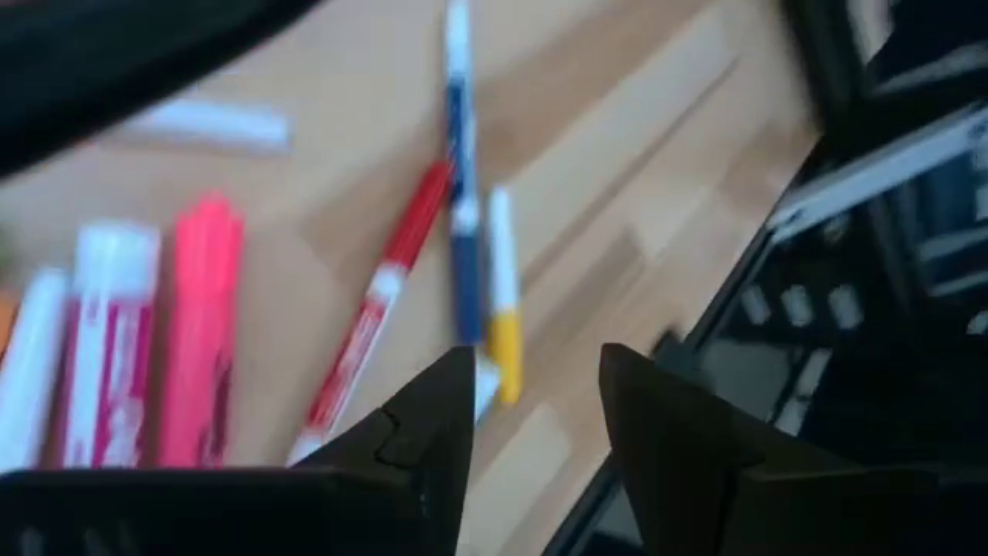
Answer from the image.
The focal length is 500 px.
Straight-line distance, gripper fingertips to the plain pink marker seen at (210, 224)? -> Roughly 108 mm
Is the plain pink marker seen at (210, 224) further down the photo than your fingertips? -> No
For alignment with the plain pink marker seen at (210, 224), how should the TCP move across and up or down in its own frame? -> 95 mm left, then 21 mm up
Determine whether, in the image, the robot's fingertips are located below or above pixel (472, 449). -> Above
